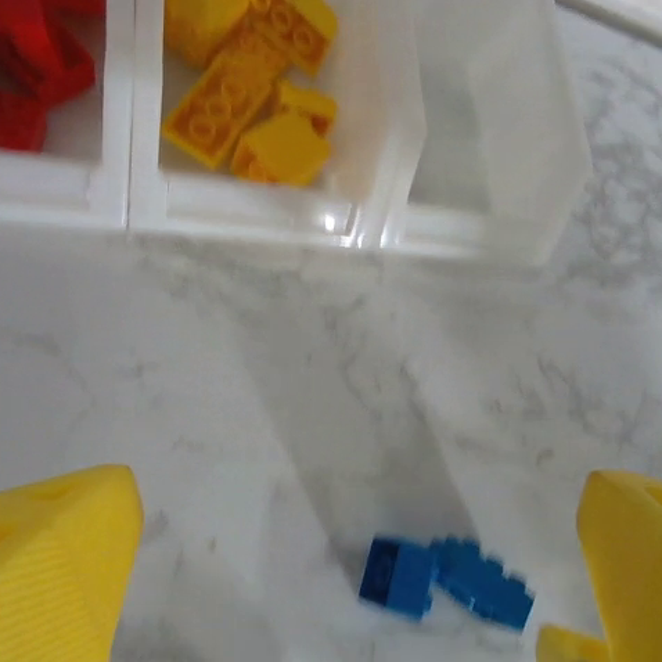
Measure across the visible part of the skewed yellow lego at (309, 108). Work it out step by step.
Physical size ~ 3.5 cm
Edge pixels: (276, 91), (334, 121)
Size in the image = sqrt((334 - 276)**2 + (121 - 91)**2) = 65 px
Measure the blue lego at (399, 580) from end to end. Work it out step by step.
Physical size ~ 3.0 cm
Edge pixels: (391, 610), (410, 542)
Size in the image = sqrt((410 - 391)**2 + (610 - 542)**2) = 71 px
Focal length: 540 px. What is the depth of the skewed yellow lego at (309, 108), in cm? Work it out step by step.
Depth = focal length * physical size / size in the image = 540 * 3.5 / 65 = 29.1 cm
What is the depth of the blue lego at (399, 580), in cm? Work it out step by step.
Depth = focal length * physical size / size in the image = 540 * 3.0 / 71 = 22.8 cm
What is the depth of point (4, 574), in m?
0.061
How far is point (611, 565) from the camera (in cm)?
8.4
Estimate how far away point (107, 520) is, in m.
0.084
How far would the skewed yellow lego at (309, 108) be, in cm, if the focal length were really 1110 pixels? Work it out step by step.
Depth = focal length * physical size / size in the image = 1110 * 3.5 / 65 = 59.8 cm
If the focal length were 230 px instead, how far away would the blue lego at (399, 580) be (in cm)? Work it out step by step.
Depth = focal length * physical size / size in the image = 230 * 3.0 / 71 = 9.7 cm
